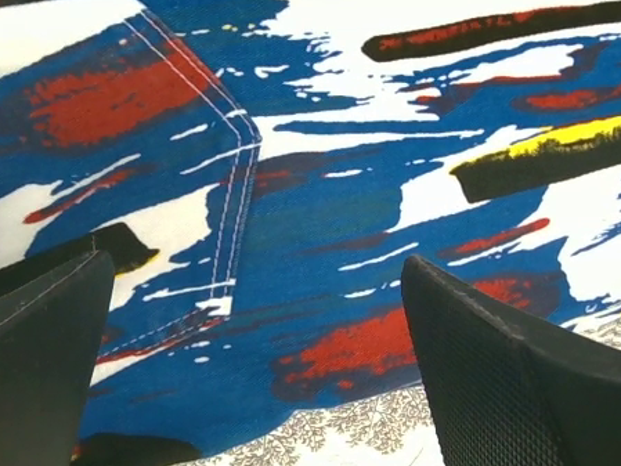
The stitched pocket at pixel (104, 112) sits 18 cm from the camera.
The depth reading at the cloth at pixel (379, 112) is 21 cm.
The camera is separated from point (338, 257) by 22 cm.
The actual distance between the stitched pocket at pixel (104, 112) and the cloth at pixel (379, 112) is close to 10 cm.
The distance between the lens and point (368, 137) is 21 cm.
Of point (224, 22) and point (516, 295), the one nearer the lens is point (224, 22).
